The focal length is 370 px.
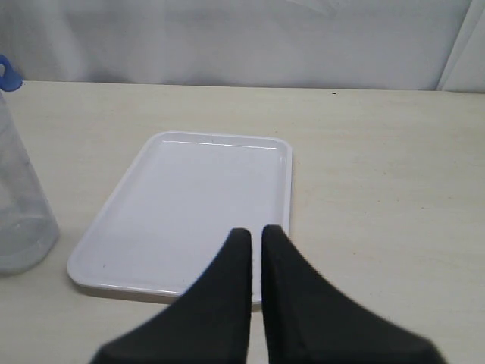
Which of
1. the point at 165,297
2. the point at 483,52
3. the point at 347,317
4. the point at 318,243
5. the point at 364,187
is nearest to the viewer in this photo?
the point at 347,317

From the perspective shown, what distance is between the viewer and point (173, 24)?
2.117 ft

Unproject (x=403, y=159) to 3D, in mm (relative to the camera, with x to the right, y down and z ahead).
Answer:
(220, -13, 510)

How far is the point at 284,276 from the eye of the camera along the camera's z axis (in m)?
0.083

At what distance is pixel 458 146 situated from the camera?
53.8 centimetres

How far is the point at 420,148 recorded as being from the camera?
0.532 metres

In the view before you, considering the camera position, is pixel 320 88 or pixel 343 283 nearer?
pixel 343 283

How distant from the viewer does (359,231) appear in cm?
39.7

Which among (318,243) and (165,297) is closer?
(165,297)

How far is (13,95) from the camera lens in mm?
668

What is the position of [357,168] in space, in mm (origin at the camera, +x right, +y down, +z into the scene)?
(153, 0, 492)

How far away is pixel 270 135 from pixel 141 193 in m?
0.212

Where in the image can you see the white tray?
(190,197)

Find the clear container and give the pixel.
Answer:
[19,206]

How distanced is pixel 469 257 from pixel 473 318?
7.3 centimetres

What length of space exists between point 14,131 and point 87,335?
6.89 inches

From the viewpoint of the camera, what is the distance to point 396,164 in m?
0.498

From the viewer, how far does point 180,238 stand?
38.7 cm

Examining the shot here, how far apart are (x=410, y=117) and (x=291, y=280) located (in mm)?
598
